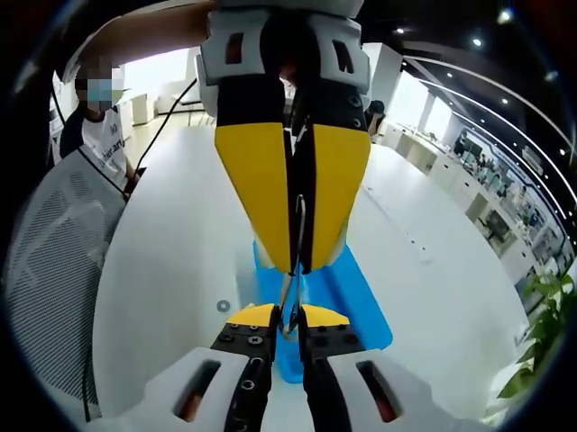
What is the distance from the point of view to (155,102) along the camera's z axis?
285.0 centimetres

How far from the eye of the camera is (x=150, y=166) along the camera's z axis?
389 millimetres

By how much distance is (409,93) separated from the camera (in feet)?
10.336

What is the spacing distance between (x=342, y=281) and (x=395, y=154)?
39.11 inches

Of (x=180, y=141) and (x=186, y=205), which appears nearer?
(x=186, y=205)

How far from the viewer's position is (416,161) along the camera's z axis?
2536 mm

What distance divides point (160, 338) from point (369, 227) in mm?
401

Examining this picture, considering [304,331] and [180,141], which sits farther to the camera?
[180,141]

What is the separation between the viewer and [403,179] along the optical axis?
2.132ft

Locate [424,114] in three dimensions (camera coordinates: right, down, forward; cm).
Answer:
(350.5, -276.8, 351.2)

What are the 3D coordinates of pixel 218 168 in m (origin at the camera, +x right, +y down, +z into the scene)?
(-0.174, -0.124, 0.427)

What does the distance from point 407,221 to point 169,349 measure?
53.3 cm

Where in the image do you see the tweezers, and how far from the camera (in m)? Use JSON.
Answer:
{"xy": [300, 221], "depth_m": 0.061}

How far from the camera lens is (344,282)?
0.237m

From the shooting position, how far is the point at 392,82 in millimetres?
2893

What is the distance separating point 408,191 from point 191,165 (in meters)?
0.684

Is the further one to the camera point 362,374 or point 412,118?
point 412,118

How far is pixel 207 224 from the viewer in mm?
293
